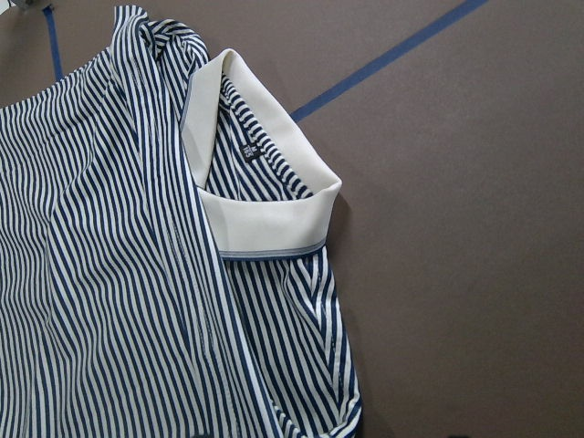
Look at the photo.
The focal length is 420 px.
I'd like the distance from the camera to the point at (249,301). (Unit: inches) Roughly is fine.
Roughly 11 inches from the viewpoint.
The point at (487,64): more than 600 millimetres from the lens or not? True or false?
false
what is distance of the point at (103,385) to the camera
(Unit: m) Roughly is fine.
Its depth is about 0.29 metres.
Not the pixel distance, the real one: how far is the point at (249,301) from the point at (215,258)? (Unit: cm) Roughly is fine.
Best guess: 4 centimetres.
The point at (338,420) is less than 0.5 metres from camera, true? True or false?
true
